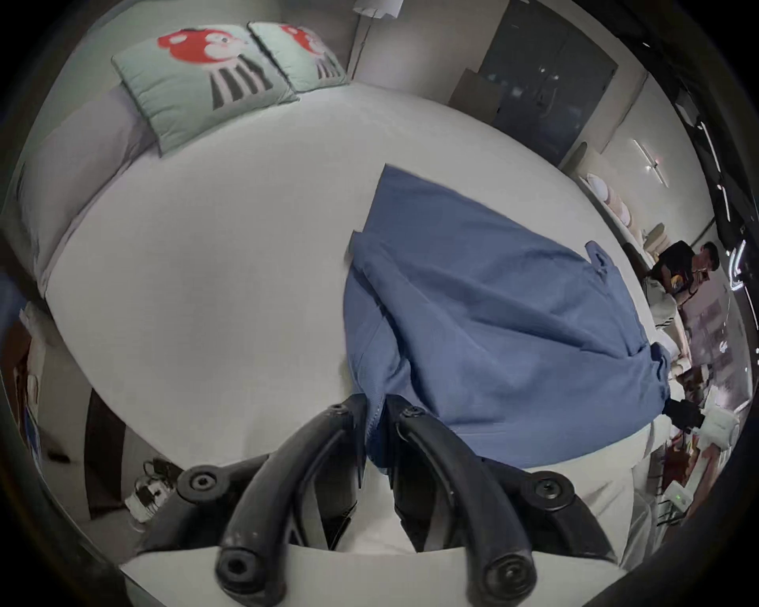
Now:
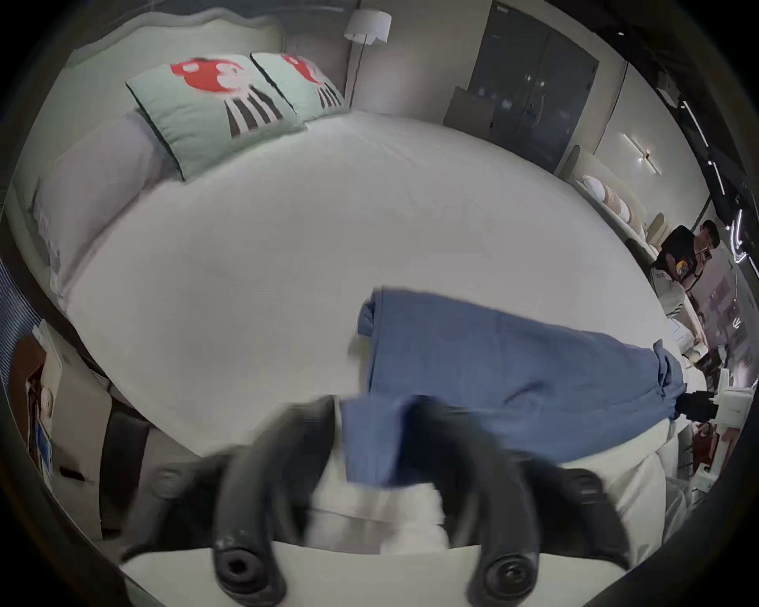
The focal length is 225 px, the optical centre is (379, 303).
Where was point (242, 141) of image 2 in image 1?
[224, 113]
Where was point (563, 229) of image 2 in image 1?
[562, 226]
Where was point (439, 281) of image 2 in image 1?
moved
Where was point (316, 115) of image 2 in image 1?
[310, 87]
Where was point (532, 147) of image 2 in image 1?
[538, 138]
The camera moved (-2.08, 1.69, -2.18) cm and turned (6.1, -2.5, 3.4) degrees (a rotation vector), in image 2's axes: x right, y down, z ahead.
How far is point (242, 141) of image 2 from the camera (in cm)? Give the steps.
Same point in image 1: (224, 113)
Lens distortion: too large to triangulate
Depth ≈ 33.8 cm
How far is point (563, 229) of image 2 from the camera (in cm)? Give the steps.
Same point in image 1: (562, 226)
Lens distortion: too large to triangulate
Depth ≈ 39.1 cm
